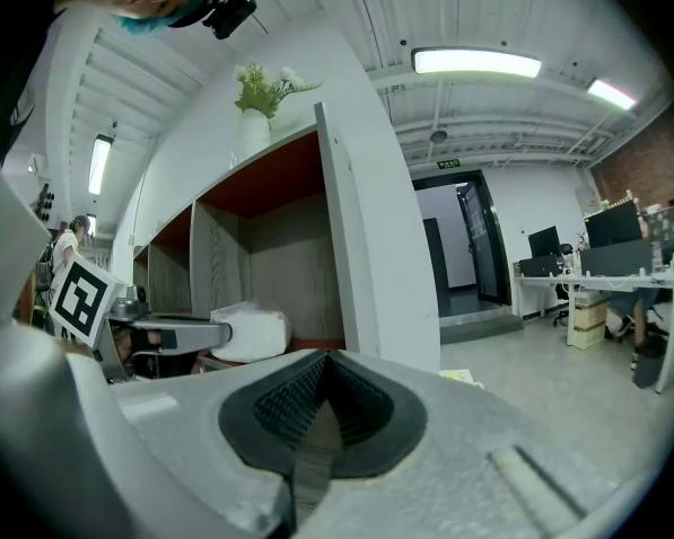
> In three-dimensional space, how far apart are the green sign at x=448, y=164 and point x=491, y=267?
Approx. 1922 millimeters.
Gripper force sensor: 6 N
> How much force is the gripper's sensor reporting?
The gripper force sensor reports 6 N.
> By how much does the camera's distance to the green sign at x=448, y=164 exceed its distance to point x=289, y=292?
Approx. 1541 millimeters.
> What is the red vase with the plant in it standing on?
The vase is actually white, and it stands on top of the wooden shelf unit.
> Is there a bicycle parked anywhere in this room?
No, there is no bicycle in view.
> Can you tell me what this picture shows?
It is a wide-angle view past a gripper into an office, with an open shelf unit holding a white plastic-wrapped bundle, a doorway, and desks with monitors on the right.
